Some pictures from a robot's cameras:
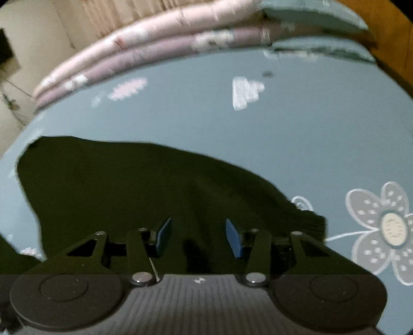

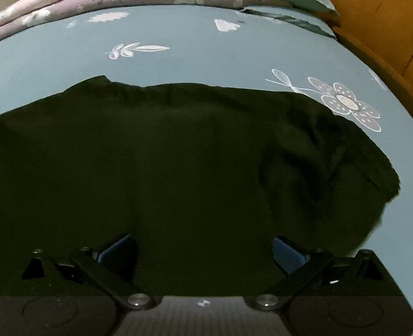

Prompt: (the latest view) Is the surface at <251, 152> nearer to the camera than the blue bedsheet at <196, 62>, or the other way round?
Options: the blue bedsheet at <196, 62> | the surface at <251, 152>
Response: the surface at <251, 152>

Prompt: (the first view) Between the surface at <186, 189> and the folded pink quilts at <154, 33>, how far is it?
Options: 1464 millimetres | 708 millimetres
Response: 708 millimetres

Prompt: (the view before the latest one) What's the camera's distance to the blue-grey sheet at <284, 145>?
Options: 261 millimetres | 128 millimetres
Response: 261 millimetres

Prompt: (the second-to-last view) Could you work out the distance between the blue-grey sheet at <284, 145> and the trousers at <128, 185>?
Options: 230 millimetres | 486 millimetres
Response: 230 millimetres

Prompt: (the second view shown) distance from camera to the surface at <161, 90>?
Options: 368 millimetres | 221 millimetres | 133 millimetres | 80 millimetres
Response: 221 millimetres

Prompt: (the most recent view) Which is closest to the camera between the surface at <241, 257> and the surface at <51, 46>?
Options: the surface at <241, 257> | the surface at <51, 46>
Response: the surface at <241, 257>

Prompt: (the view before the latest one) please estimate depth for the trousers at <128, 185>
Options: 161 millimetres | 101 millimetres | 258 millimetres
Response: 258 millimetres

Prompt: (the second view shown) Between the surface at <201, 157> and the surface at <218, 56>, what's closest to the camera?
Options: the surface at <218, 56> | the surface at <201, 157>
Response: the surface at <201, 157>

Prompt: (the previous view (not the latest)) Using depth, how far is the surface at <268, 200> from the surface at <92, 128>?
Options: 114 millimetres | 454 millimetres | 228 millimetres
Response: 454 millimetres

